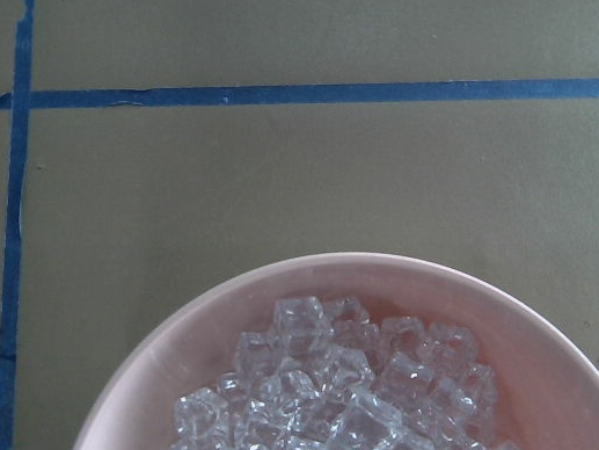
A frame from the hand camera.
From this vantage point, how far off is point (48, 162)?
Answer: About 29.8 cm from the camera.
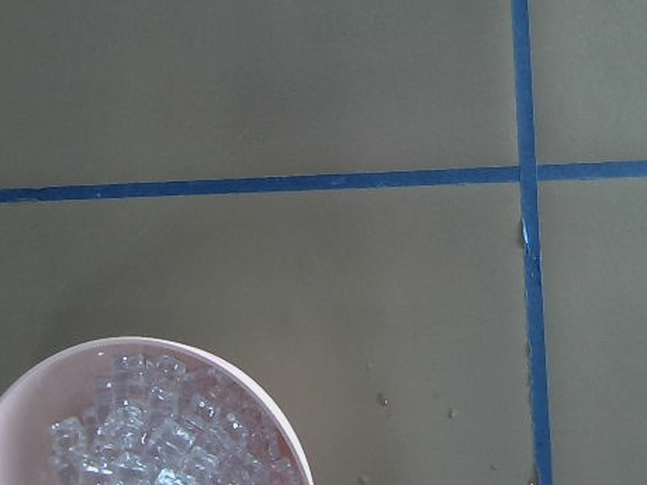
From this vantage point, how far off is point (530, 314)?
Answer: About 41.7 cm from the camera.
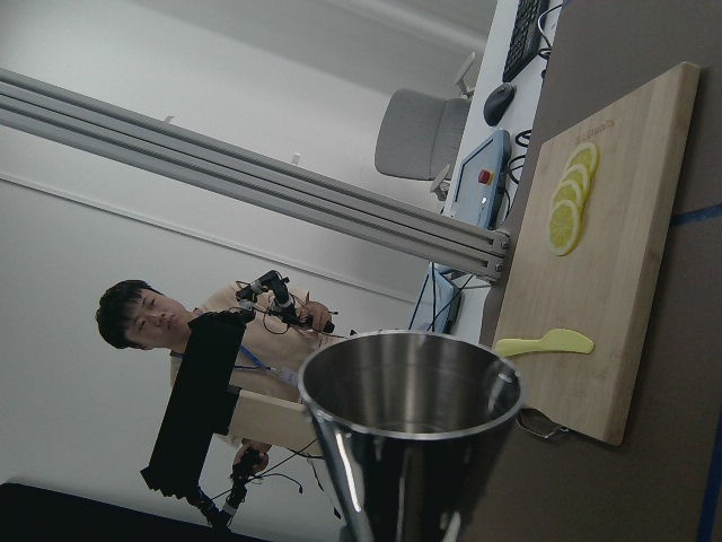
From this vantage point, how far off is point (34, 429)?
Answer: About 231.9 cm from the camera.
